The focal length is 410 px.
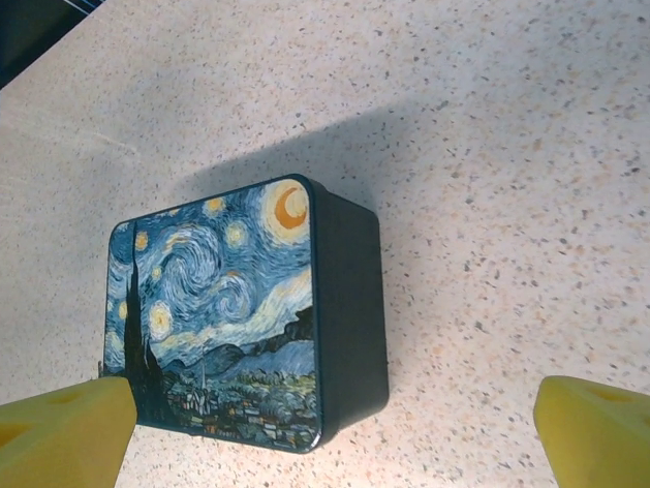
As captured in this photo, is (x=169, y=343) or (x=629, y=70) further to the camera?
(x=169, y=343)

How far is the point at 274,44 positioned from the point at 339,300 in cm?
23.1

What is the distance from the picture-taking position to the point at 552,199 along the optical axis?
20.1cm

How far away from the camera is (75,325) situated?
0.437 metres

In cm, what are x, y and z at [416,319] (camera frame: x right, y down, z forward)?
(5.3, 4.3, 23.1)

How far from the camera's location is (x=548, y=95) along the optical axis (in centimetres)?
20.8

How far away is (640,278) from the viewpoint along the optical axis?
6.97 inches

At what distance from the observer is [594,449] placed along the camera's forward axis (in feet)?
0.242

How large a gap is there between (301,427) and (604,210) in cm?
17.2

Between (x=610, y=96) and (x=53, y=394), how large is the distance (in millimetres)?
245

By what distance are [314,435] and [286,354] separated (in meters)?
0.037

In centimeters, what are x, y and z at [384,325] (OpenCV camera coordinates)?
(3.6, 4.8, 24.1)

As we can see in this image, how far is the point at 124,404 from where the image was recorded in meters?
0.092

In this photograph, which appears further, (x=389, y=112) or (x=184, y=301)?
(x=389, y=112)

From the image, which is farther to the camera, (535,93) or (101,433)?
(535,93)

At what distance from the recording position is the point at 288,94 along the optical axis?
30.8 centimetres

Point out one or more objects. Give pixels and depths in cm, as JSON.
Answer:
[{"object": "box", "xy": [243, 315], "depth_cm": 20.3}]

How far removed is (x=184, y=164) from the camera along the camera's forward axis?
1.205ft
